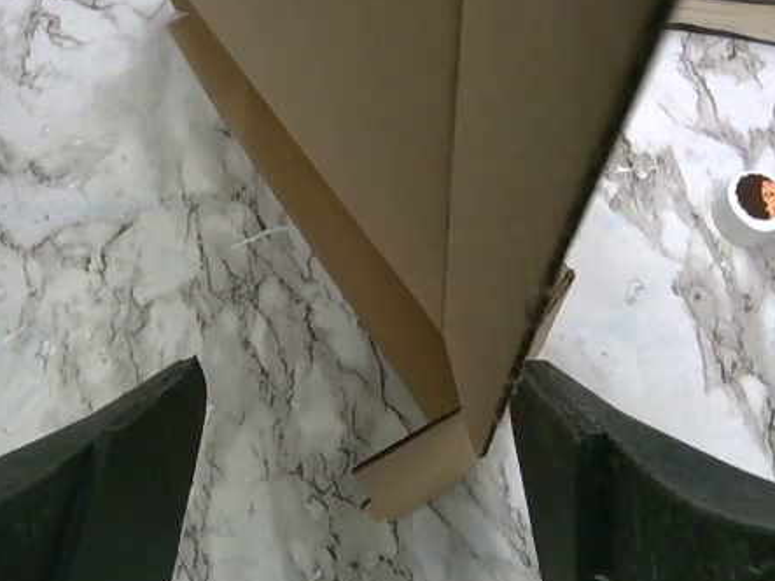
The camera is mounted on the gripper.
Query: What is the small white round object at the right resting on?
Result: It is resting on the marble-patterned surface.
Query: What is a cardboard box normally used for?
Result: It is normally used for packing, storing or shipping things.
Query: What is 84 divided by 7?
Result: 84 divided by 7 is 12.
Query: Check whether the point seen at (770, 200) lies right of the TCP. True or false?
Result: True
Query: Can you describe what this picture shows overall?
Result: A brown cardboard box with open flaps stands on a white surface with grey marble-like veins. Two dark gripper fingers reach in from the bottom corners, with one close to the cardboard. A small white round object with a dark brown and orange top is at the right edge.
